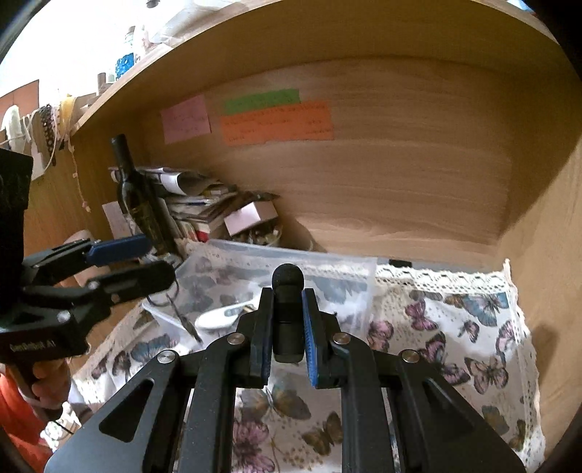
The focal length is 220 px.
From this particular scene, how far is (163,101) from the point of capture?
12.99 inches

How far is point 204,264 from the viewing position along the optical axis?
1.247ft

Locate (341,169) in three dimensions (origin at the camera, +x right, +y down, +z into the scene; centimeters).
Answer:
(9.0, -11.7, 34.1)

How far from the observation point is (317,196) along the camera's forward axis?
1.260ft

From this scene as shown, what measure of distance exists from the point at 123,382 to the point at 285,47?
18.15 inches

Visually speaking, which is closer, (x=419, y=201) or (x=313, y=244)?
(x=419, y=201)

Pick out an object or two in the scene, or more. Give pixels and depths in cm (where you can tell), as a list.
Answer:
- white thermometer (222, 317): 27.5 cm
- ring (167, 296)
- box (349, 269): 34.2 cm
- dark wine bottle (138, 197): 31.2 cm
- butterfly-print cloth (455, 328): 21.4 cm

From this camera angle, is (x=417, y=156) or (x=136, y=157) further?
(x=136, y=157)

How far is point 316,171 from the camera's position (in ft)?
1.185

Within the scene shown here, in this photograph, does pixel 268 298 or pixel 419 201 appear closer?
pixel 268 298

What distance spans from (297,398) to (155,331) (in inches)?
9.06

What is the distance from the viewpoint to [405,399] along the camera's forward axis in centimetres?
4.9

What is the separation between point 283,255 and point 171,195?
244mm

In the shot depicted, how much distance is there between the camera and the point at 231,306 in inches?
11.40

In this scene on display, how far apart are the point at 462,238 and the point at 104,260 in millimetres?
483

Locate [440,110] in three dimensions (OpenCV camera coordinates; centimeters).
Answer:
(22.3, -18.8, 22.4)

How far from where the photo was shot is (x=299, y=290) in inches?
4.70

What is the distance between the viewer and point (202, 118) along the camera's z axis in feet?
1.243
